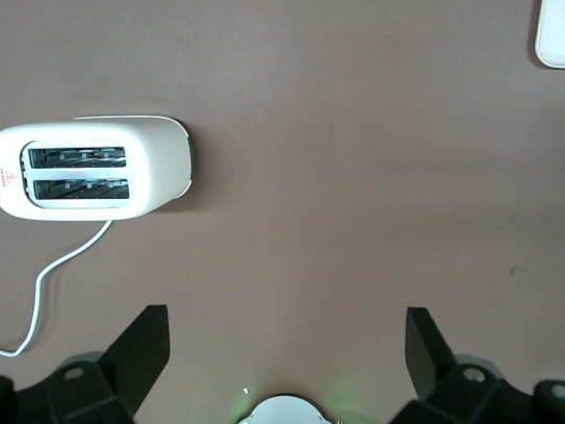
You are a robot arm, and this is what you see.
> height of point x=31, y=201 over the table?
around 6.1 in
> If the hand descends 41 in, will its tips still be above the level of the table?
no
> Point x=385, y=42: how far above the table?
around 0.0 in
